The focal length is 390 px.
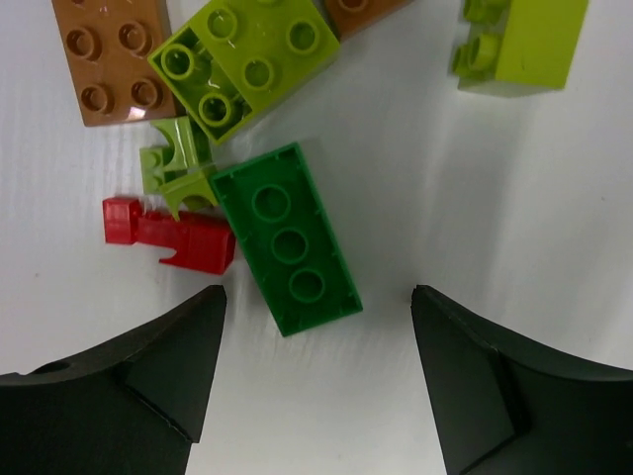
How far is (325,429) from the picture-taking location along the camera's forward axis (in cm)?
16.9

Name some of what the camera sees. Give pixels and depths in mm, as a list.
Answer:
- dark green lego (287,237): 136 mm
- orange-tan plate (109,59): 120 mm

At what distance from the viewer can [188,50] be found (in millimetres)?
107

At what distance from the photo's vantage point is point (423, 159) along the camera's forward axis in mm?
137

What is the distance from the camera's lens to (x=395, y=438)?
170 mm

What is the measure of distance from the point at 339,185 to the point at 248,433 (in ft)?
0.38

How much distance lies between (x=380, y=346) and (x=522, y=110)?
0.333 ft

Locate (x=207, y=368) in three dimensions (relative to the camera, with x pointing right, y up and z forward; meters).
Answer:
(-0.039, -0.042, 0.129)

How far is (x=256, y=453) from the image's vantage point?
174mm

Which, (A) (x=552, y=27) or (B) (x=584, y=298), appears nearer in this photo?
(A) (x=552, y=27)

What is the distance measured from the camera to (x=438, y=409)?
121mm

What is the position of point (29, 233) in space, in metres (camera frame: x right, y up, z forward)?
(-0.112, 0.003, 0.146)

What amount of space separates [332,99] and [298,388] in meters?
0.12

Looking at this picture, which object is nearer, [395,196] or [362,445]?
[395,196]

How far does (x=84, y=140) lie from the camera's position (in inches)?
5.35

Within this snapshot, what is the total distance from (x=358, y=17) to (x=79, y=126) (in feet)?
0.33

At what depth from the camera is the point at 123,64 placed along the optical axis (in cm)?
12.0

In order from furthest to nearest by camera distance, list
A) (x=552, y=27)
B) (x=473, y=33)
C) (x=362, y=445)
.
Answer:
(x=362, y=445), (x=473, y=33), (x=552, y=27)
